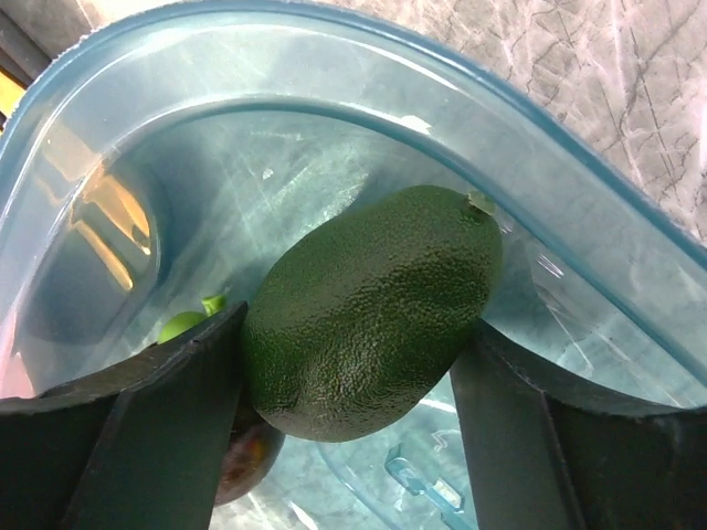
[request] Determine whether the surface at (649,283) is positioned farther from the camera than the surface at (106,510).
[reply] yes
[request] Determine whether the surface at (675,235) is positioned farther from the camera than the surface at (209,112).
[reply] no
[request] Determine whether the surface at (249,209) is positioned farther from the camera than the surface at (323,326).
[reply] yes
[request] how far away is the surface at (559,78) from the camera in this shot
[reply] 11.5 centimetres
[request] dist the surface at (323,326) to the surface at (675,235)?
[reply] 10.1 centimetres
